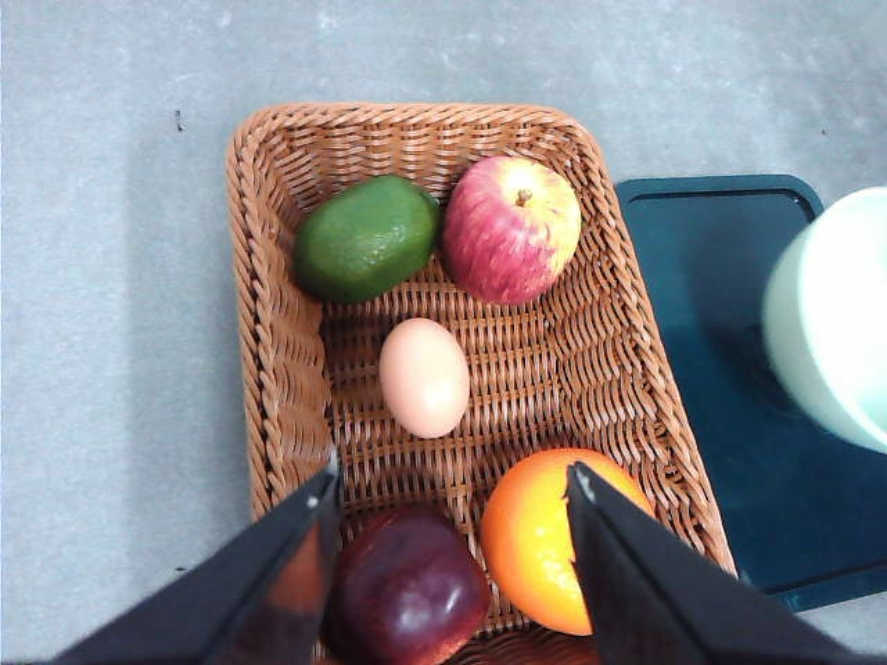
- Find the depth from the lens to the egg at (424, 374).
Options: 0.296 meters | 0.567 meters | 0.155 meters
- 0.296 meters
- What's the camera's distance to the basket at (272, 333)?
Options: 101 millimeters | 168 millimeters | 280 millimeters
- 280 millimeters
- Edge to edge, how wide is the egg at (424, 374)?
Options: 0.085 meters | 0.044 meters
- 0.044 meters
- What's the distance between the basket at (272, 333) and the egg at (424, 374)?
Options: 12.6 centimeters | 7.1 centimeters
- 7.1 centimeters
